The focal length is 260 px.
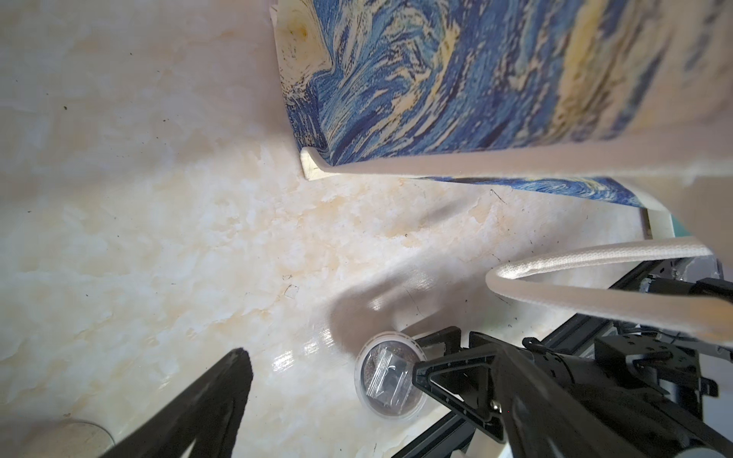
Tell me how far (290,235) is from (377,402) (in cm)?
16.8

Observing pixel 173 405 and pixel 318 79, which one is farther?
pixel 318 79

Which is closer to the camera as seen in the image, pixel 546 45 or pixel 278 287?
pixel 546 45

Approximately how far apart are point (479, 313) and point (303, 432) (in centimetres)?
25.0

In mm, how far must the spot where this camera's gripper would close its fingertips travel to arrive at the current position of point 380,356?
156

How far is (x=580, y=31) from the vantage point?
0.062 meters

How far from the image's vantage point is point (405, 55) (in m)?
0.120

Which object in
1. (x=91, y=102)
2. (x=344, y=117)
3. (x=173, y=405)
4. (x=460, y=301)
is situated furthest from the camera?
(x=460, y=301)

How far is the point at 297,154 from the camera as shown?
10.32 inches

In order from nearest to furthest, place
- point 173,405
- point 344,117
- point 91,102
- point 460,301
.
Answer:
point 173,405 → point 344,117 → point 91,102 → point 460,301

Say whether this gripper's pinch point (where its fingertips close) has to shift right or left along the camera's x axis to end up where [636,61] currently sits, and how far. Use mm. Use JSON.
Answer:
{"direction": "right", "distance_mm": 56}

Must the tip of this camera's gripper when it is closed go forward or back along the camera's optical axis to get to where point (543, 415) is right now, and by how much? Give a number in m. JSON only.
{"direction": "back", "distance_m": 0.024}

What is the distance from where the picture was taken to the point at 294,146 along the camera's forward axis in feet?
0.856

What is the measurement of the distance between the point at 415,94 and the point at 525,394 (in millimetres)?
112

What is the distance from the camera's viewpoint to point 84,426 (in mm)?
208

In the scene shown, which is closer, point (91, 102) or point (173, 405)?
point (173, 405)

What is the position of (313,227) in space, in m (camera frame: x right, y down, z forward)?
(-0.057, 0.006, 0.269)

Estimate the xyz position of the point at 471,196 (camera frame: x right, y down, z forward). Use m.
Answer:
(0.136, -0.030, 0.338)

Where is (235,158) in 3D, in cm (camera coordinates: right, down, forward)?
(-12.6, -5.5, 24.3)

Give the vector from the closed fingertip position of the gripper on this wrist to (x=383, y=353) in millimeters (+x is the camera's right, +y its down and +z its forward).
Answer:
(14, 64, 141)

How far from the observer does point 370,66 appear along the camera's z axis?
146 mm

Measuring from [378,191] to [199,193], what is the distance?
17.6 centimetres

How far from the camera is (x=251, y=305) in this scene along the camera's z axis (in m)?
0.250

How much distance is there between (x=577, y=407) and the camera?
6.8 centimetres

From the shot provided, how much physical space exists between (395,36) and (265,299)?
0.233m

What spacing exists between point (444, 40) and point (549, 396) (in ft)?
0.386

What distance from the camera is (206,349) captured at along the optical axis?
9.35 inches
